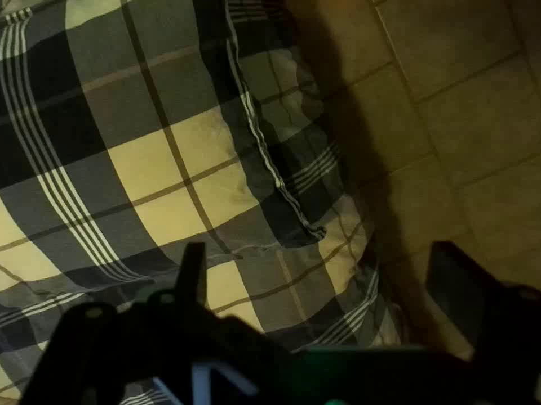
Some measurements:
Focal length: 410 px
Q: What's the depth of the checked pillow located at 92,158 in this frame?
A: It's roughly 507 mm from the lens.
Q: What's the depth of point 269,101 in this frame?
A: It's roughly 694 mm from the lens.
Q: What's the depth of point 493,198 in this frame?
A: It's roughly 1353 mm from the lens.
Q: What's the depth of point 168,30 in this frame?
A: It's roughly 494 mm from the lens.
